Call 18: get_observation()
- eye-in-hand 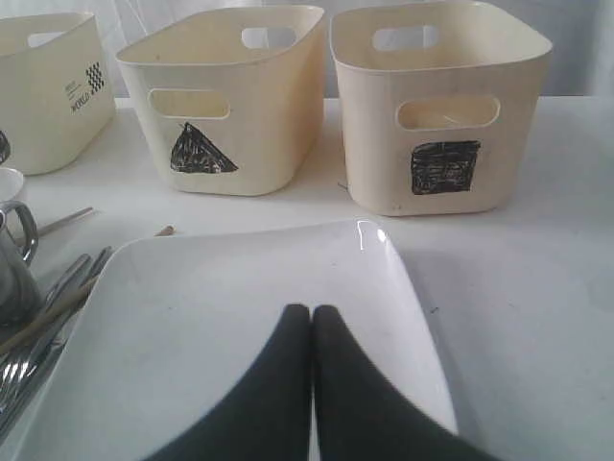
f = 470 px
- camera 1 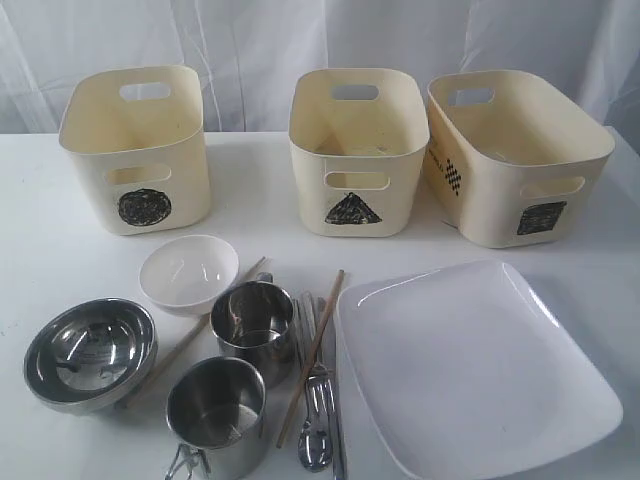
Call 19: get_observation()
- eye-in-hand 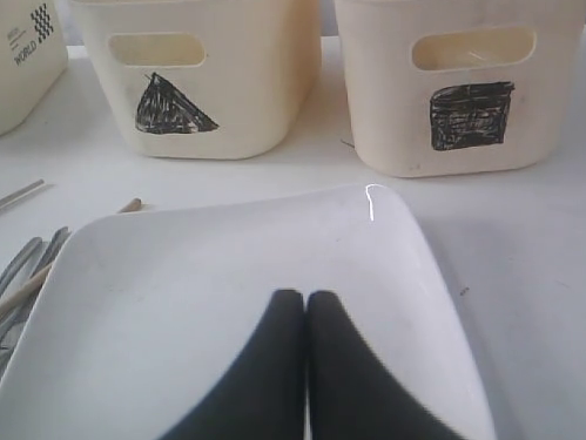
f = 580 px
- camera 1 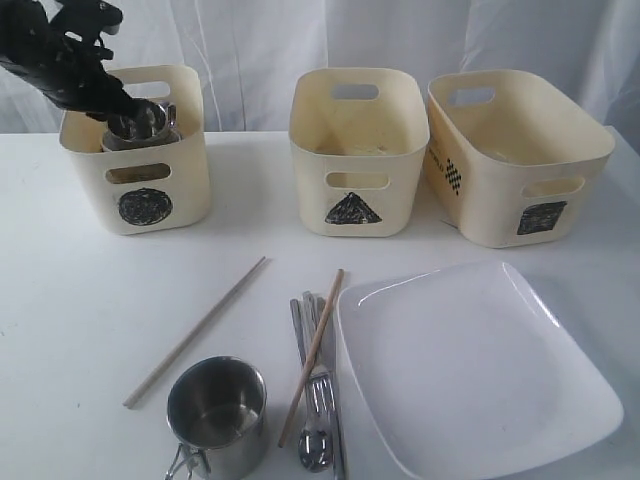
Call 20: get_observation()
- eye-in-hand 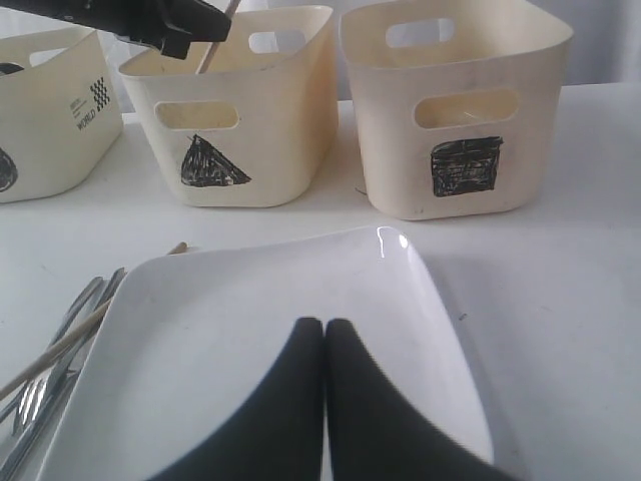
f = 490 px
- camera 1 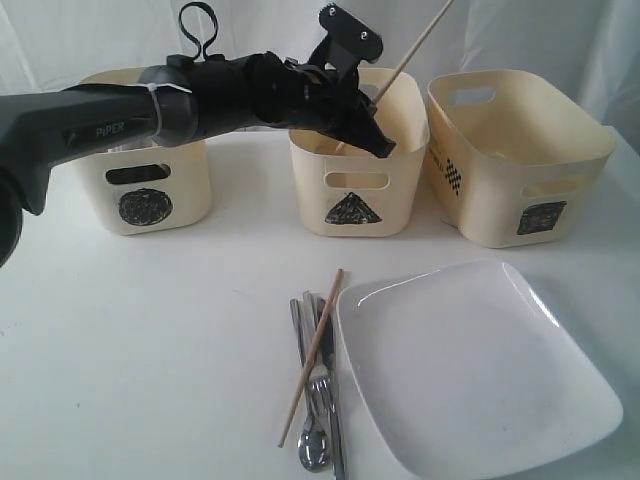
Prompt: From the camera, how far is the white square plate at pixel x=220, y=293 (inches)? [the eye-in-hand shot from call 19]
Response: approximately 13.2 inches

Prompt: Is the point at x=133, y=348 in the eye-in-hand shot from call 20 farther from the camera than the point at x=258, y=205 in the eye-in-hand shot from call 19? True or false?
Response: false

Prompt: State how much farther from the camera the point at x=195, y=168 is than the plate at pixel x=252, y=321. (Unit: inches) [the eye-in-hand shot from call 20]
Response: approximately 3.8 inches

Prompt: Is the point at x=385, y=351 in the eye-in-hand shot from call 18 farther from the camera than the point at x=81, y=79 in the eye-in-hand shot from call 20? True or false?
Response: false

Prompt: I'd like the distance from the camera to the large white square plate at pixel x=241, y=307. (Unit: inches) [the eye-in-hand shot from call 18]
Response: approximately 12.9 inches

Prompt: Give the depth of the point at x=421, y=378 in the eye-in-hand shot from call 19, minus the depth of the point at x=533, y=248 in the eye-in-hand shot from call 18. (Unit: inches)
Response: -3.3 inches

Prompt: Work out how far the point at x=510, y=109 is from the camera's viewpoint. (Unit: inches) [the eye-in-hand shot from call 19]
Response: approximately 14.0 inches

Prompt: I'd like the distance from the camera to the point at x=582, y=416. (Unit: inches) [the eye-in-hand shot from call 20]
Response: approximately 9.9 inches

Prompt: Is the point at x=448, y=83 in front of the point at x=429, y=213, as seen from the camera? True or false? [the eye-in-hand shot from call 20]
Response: true

